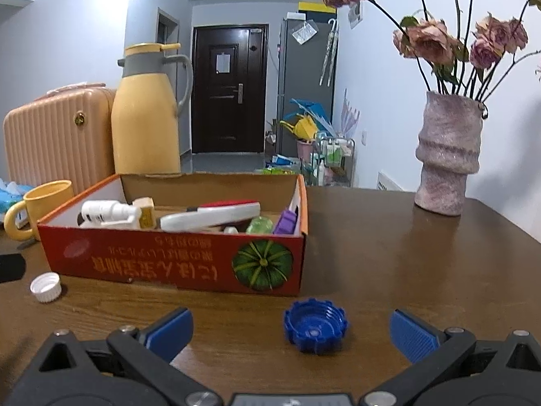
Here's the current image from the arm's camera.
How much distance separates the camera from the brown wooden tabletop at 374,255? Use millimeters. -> 395 mm.
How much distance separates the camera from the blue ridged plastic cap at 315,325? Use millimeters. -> 251 mm.
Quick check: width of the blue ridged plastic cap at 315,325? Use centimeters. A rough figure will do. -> 5 cm.
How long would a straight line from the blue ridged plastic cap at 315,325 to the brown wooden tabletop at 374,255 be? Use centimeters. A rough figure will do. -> 18 cm.
